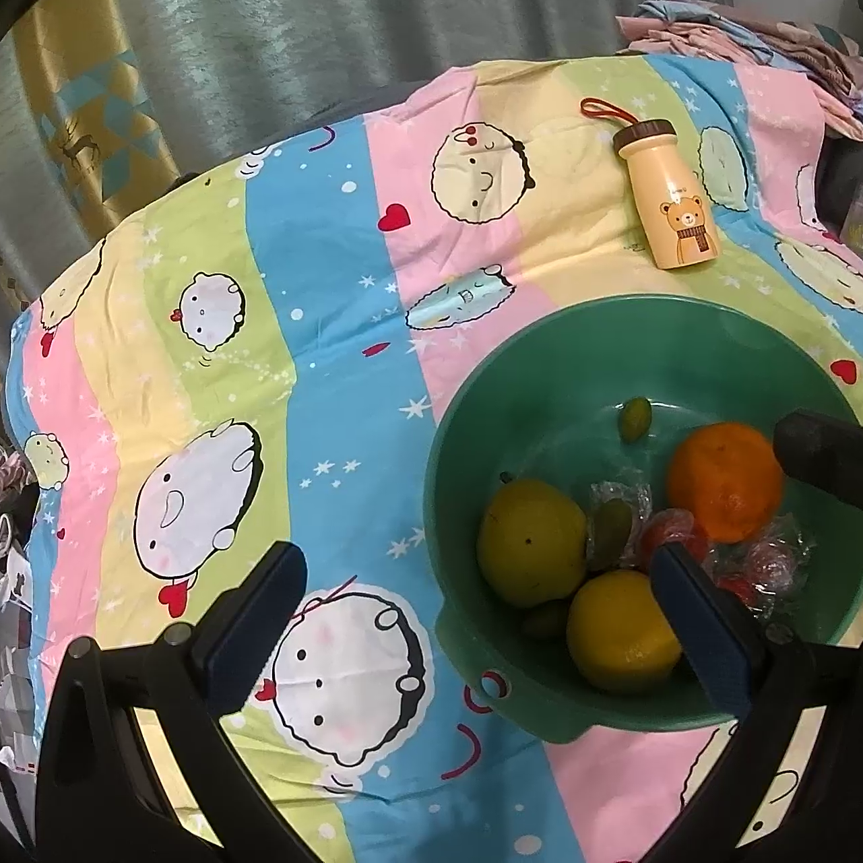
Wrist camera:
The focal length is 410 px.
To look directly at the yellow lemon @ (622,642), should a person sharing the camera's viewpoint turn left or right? right
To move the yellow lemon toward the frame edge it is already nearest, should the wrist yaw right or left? left
